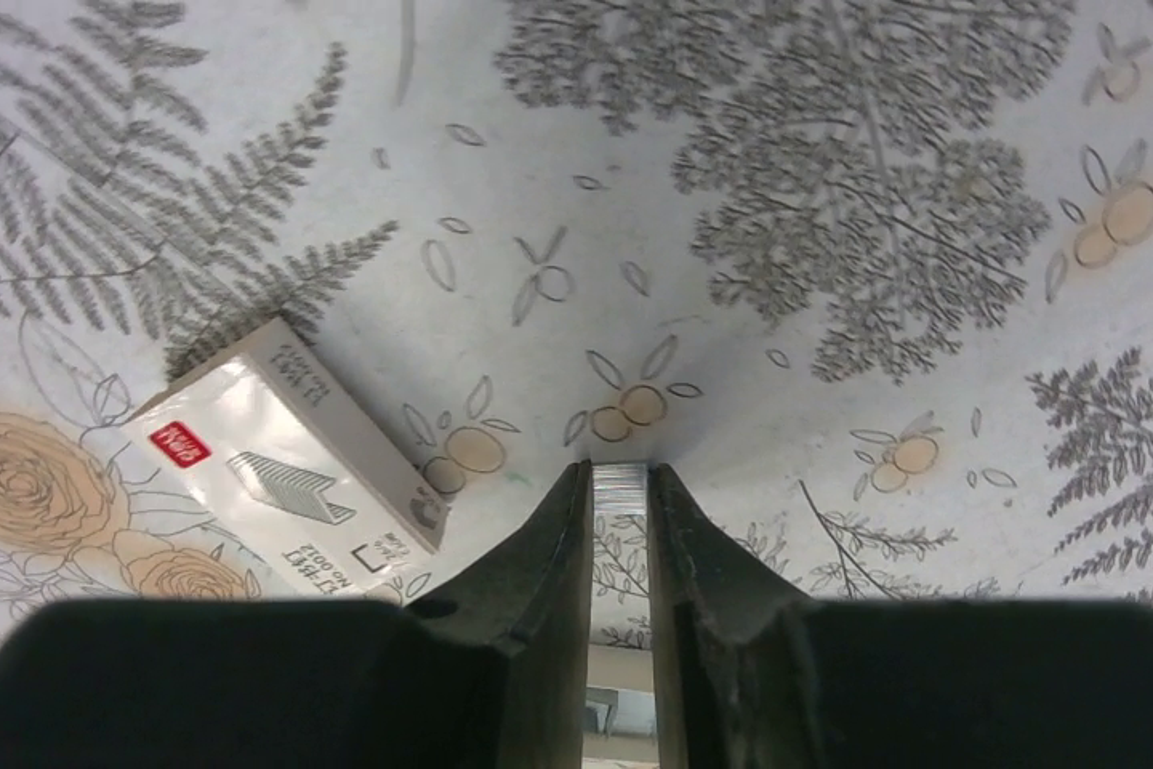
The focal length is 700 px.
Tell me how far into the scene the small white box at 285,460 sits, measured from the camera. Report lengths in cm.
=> 12.6 centimeters.
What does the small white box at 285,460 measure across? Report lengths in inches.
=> 1.3 inches.
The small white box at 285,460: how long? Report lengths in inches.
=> 2.1 inches.
